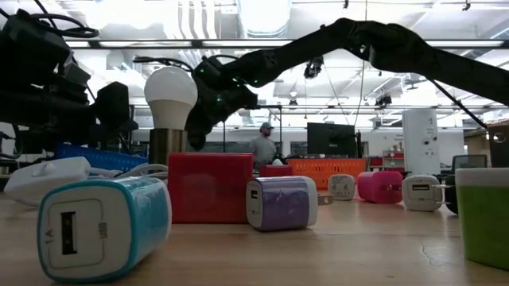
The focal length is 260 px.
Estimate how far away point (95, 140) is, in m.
0.456
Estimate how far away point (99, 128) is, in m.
0.469
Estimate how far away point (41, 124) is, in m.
0.350
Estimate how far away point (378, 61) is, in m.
0.469
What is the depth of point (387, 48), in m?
0.432
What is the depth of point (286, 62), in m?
0.512
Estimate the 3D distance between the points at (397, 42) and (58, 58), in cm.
49.1
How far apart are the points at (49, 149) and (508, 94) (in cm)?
72.7
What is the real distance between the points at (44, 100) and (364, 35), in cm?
49.2
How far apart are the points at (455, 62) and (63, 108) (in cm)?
59.3
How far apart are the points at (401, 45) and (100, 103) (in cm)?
47.7
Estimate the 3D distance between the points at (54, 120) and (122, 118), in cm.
8.4
